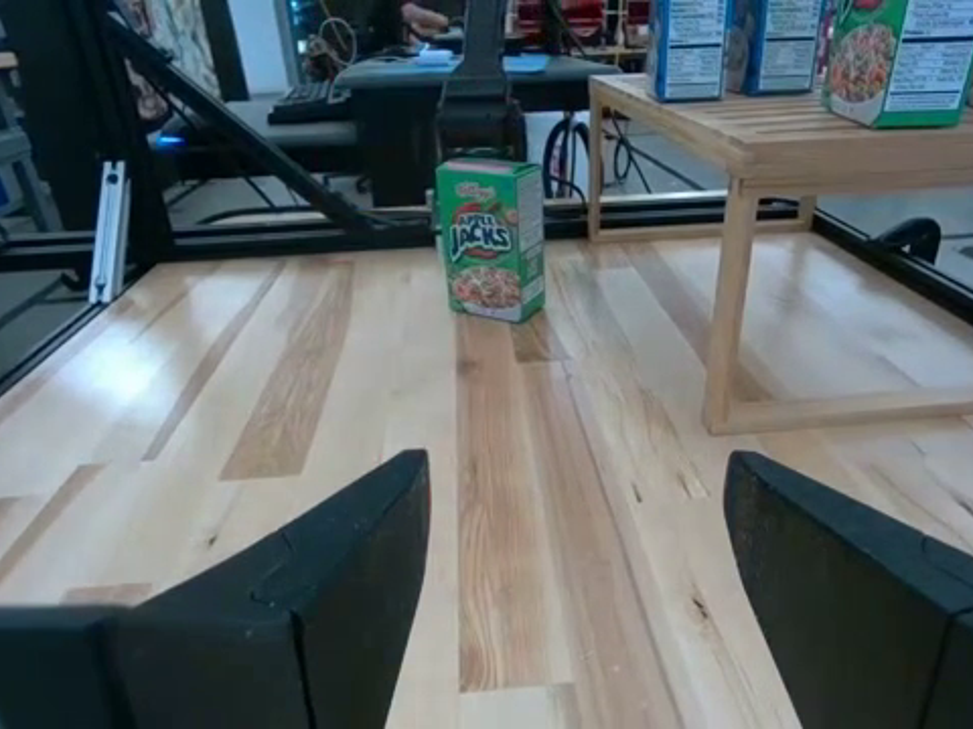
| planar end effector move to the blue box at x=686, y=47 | 9.7 cm right; 10.4 cm up. |
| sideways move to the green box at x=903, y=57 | 17.1 cm right. |
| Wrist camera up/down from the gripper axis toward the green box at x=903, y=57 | Up. |
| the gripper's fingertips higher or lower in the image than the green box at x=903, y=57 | Lower. |
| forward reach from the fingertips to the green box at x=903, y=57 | 24.6 cm. |
